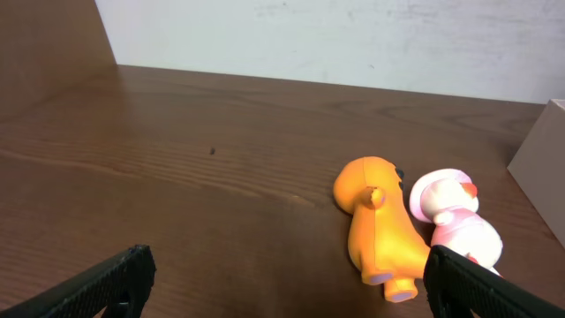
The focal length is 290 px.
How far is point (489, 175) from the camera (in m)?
0.373
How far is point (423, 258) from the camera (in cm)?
22.0
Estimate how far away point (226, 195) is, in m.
0.336
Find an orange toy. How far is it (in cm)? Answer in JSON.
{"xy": [389, 250], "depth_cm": 22.3}
